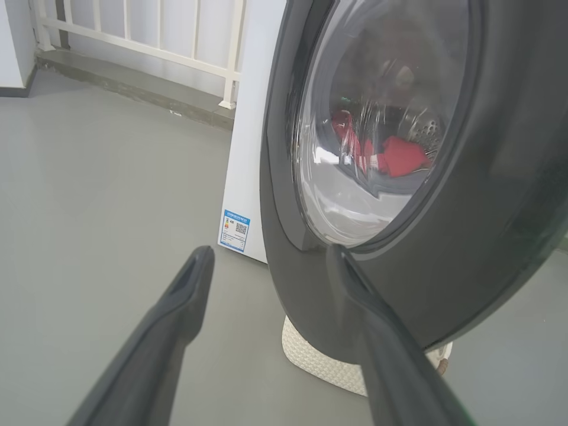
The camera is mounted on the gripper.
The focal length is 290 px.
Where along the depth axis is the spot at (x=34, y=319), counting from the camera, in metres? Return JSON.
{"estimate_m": 0.492}
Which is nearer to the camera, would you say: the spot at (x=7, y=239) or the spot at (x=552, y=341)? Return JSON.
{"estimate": "spot at (x=7, y=239)"}
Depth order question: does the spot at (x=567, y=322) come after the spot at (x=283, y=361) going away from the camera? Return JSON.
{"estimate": true}
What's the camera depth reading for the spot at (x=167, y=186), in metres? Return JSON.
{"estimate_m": 0.937}
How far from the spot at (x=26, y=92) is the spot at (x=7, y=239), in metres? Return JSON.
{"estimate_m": 1.050}
